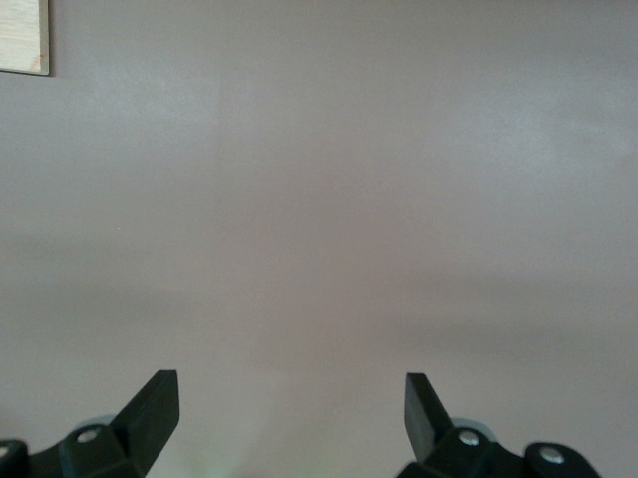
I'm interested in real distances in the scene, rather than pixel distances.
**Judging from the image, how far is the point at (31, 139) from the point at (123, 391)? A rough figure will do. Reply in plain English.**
Roughly 41 cm in a straight line.

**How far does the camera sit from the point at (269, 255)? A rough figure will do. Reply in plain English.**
I'd estimate 57 cm.

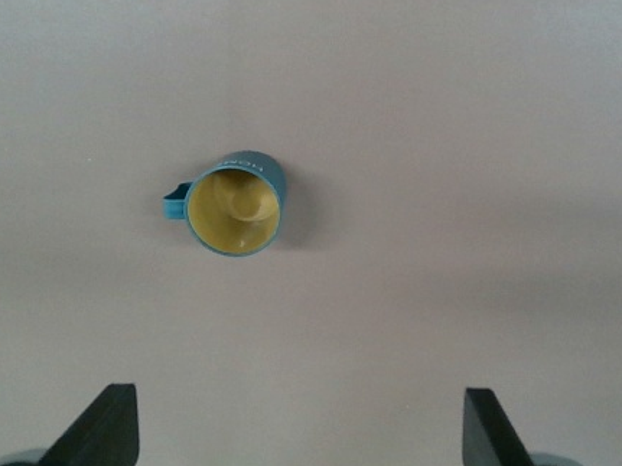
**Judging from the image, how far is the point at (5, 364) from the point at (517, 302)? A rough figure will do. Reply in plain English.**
Roughly 57 cm in a straight line.

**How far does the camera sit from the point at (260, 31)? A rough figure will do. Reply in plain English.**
I'd estimate 53 cm.

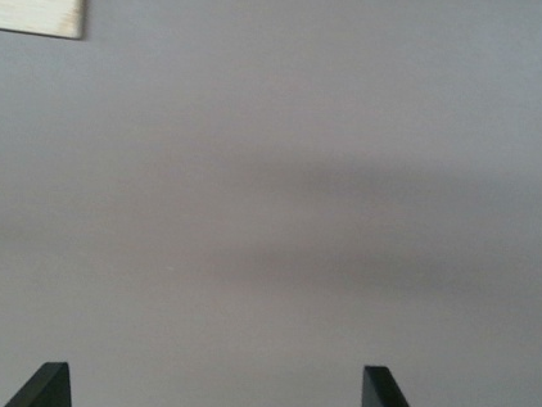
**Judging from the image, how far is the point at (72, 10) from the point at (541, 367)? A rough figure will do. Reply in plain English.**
Roughly 59 cm in a straight line.

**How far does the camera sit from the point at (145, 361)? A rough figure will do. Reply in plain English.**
I'd estimate 51 cm.

